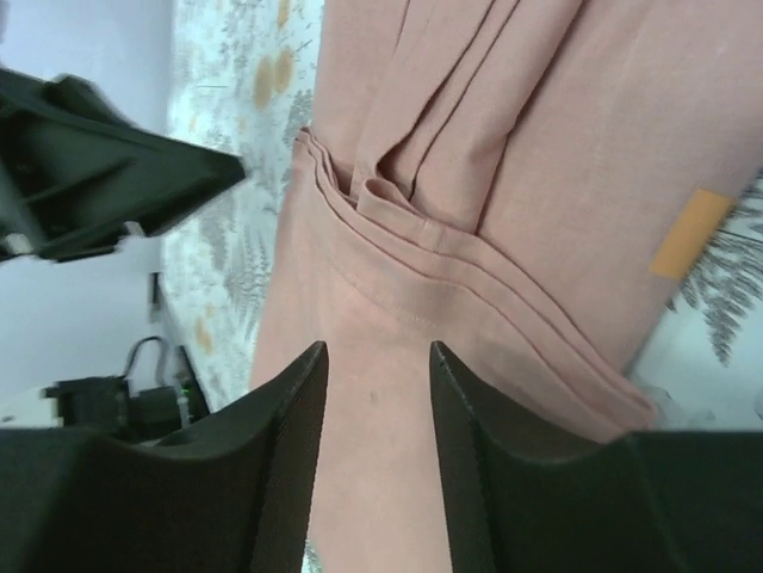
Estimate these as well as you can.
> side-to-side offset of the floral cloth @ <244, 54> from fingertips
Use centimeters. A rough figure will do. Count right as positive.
-11
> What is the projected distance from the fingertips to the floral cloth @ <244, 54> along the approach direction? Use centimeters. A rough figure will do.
31
